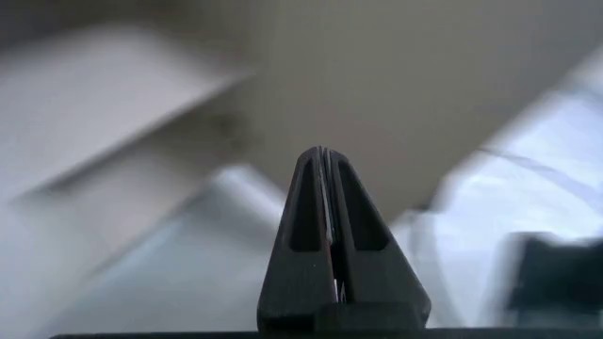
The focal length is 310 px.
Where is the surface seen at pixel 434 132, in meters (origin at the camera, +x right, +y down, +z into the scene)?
(0.205, -0.062, 0.465)

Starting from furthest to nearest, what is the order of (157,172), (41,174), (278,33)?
(157,172)
(278,33)
(41,174)

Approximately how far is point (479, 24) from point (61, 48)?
1.889ft

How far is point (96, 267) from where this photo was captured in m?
0.548

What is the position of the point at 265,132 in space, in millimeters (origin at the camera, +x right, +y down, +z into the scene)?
(-74, -85, 638)

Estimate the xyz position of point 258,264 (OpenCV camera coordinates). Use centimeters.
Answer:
(-10.7, 23.2, 77.7)

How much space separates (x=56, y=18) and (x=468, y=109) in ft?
2.115

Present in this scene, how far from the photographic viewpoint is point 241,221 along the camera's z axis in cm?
82.5

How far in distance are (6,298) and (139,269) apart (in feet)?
0.956

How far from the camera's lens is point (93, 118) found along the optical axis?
41.0 centimetres

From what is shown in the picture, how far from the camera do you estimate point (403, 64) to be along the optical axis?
42.1 cm

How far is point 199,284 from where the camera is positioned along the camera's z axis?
0.708 meters

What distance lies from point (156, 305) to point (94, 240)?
201 mm

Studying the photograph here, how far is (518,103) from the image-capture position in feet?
1.255

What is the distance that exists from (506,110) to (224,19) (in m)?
0.454

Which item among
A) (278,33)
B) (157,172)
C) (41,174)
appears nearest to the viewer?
(41,174)

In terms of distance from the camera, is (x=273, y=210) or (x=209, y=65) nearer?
(x=209, y=65)

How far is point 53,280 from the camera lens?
1.545 feet

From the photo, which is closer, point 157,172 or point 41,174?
point 41,174

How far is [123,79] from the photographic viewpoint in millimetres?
461

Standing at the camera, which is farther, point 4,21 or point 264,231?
point 264,231

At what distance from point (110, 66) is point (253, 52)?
0.735ft

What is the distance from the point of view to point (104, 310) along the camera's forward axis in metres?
0.624
